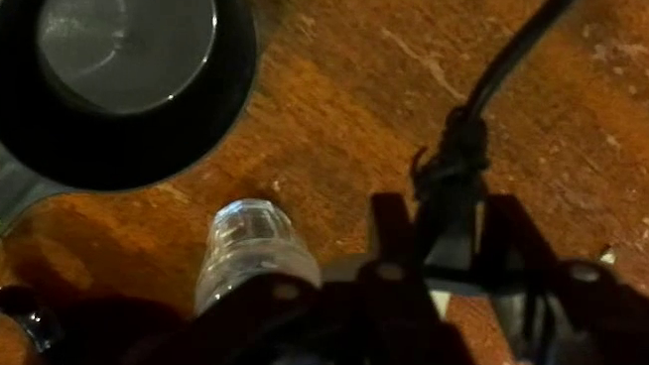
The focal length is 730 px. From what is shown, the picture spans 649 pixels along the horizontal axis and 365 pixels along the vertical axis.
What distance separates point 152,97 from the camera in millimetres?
274

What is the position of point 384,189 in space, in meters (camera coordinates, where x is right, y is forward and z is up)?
(0.026, 0.318, -0.003)

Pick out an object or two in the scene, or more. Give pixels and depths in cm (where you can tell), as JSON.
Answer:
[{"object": "clear small glass", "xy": [252, 246]}, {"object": "black cable", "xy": [566, 3]}, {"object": "open measuring cup", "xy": [120, 146], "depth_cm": 26.4}]

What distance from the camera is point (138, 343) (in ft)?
0.981

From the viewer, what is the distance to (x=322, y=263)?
0.329m

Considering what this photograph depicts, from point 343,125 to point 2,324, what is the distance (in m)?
0.172

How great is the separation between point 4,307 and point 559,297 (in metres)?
0.235

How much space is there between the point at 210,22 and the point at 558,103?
15.1 centimetres

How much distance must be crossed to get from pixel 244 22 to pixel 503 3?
0.353 feet

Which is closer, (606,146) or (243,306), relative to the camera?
(243,306)

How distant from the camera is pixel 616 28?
30.0 cm

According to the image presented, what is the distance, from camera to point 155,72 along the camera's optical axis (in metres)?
0.270

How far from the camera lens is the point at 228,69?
0.846 ft

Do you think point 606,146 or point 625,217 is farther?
point 625,217

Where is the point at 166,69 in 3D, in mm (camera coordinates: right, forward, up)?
(-59, 270, 42)

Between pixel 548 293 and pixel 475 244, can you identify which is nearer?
pixel 548 293

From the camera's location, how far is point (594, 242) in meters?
0.355

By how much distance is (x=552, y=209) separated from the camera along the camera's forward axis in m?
0.339
